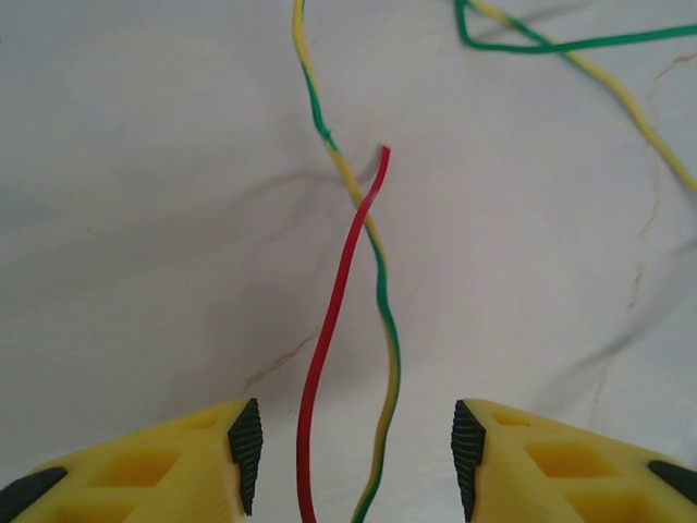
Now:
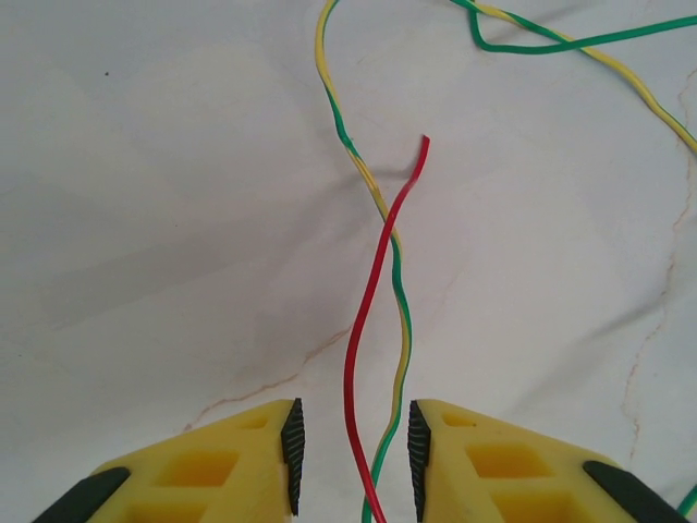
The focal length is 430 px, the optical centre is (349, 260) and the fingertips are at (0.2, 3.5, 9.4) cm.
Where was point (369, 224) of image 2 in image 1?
[335, 221]
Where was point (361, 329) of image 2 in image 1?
[327, 341]
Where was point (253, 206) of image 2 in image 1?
[199, 200]
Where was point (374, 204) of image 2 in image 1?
[345, 194]
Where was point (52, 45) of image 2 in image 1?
out of view
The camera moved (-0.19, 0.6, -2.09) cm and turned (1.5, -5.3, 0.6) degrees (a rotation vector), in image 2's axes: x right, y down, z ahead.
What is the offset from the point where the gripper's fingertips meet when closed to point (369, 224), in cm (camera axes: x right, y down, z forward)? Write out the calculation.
In image 1: (335, 221)
Lens distortion: small
With the camera's turn undone = (335, 221) rotated by (-1.5, 5.3, -0.6) degrees = (374, 232)
Shift in y = 232 − 224 = 8 px, too small to triangulate
Depth ≈ 15.4 cm
Right of the camera = (x − centre x) × depth ÷ focal length = (369 − 349) × 15.4 ÷ 430 = 0.7 cm
Down from the camera = (y − centre y) × depth ÷ focal length = (224 − 260) × 15.4 ÷ 430 = -1.3 cm
From the fingertips = (right, down, depth) − fingertips = (0.7, -1.3, 15.4) − (0.2, 3.5, 9.4) = (0.5, -4.8, 6.0) cm
Between the fingers? no
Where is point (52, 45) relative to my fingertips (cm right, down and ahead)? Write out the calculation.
In image 1: out of view, so can't triangulate
Depth ≈ 15.1 cm
Right of the camera ≈ -10.6 cm
Down from the camera ≈ -7.7 cm
From the fingertips = (right, down, depth) − fingertips = (-10.6, -7.7, 15.1) − (0.2, 3.5, 9.4) = (-10.8, -11.2, 5.7) cm
Between the fingers? no
